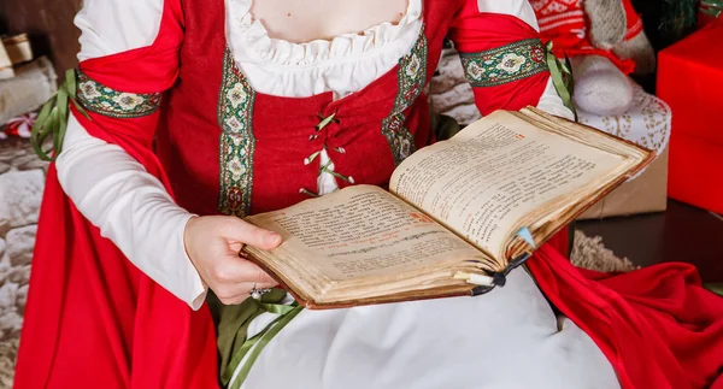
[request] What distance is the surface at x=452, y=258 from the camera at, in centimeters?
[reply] roughly 112.9 cm
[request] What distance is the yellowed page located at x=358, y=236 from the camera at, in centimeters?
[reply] roughly 117.2 cm
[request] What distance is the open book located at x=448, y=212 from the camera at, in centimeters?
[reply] roughly 119.9 cm
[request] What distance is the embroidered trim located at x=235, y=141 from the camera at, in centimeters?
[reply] roughly 137.3 cm
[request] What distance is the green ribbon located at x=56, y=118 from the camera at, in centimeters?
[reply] roughly 135.8 cm
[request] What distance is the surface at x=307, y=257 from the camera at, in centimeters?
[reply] roughly 113.7 cm
